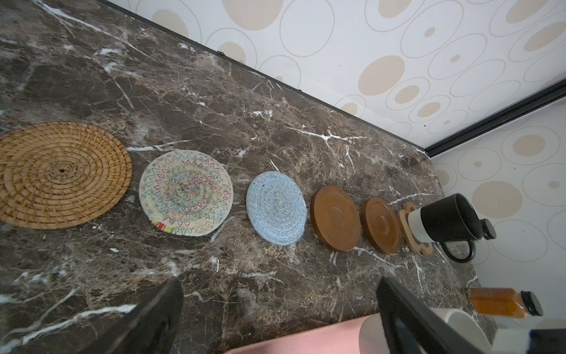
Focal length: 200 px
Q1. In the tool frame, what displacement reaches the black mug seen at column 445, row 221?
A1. Right 0.332 m; down 0.163 m; forward 0.251 m

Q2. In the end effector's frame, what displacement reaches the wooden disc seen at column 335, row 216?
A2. Right 0.100 m; down 0.128 m; forward 0.223 m

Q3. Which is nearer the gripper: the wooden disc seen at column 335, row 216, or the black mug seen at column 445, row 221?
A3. The wooden disc

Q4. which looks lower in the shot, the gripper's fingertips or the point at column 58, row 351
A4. The point at column 58, row 351

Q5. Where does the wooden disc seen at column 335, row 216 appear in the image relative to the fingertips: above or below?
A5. Above

